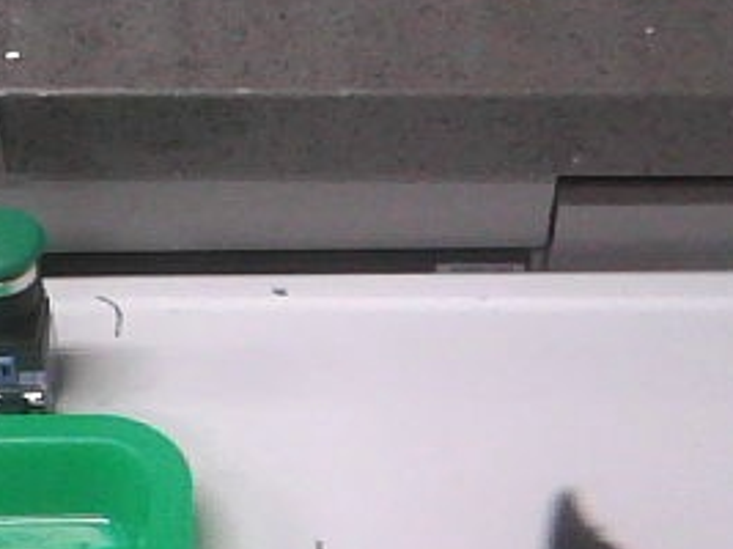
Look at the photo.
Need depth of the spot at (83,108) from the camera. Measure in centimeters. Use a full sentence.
Along the camera's viewing axis, the spot at (83,108) is 52 centimeters out.

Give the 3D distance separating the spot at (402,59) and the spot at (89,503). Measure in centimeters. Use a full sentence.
The vector from the spot at (402,59) to the spot at (89,503) has a length of 21 centimeters.

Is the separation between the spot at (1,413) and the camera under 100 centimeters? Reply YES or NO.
YES

